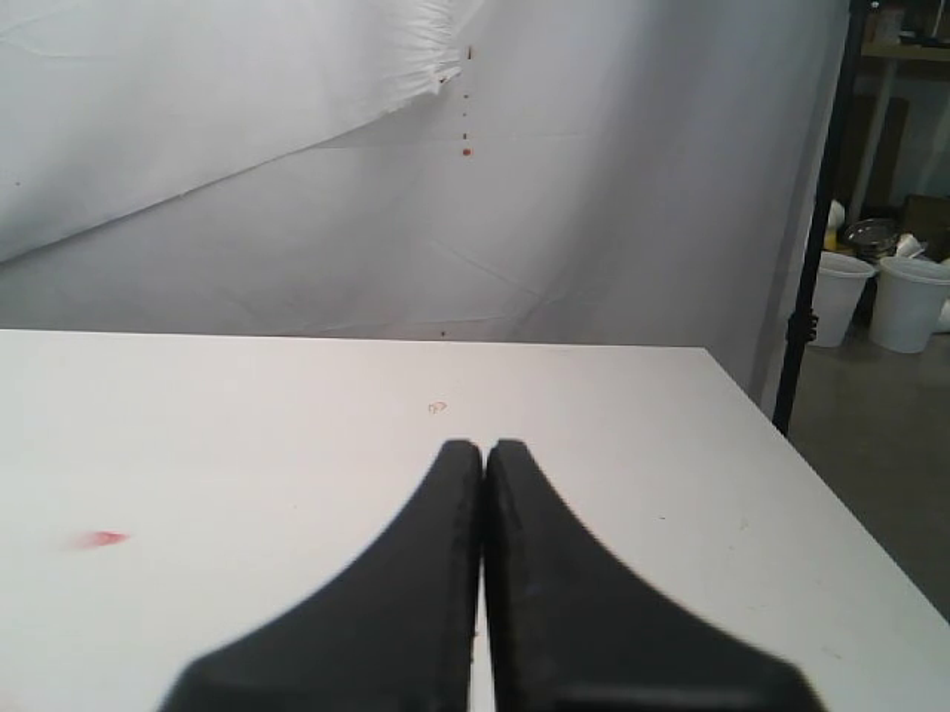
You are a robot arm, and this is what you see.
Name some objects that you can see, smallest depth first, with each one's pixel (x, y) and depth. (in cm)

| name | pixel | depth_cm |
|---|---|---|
| white plastic sheet | [113, 109] | 85.9 |
| black metal pole | [802, 322] | 100.6 |
| white plastic bucket | [840, 282] | 268.1 |
| white plastic bucket | [912, 294] | 273.8 |

